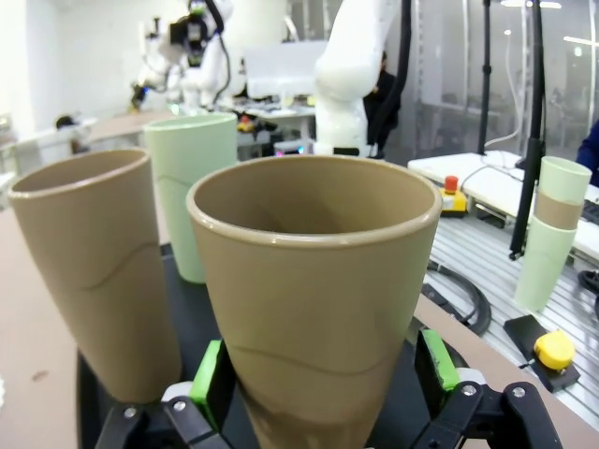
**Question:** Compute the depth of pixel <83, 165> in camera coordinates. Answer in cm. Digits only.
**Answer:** 19.0

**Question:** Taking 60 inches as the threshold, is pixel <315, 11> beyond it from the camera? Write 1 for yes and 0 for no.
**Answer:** 1

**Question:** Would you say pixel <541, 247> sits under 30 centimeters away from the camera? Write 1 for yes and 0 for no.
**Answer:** 0

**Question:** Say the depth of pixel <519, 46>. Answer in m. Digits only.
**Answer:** 1.704

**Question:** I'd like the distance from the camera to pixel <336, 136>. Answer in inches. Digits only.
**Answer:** 27.2

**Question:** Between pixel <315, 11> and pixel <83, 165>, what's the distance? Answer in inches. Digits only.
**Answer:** 194.0

